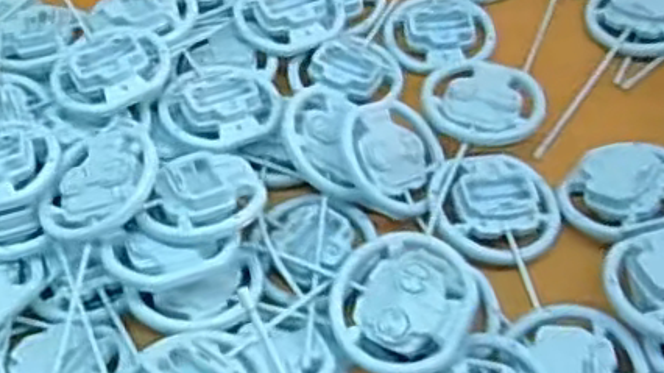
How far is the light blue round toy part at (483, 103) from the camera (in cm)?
78.9
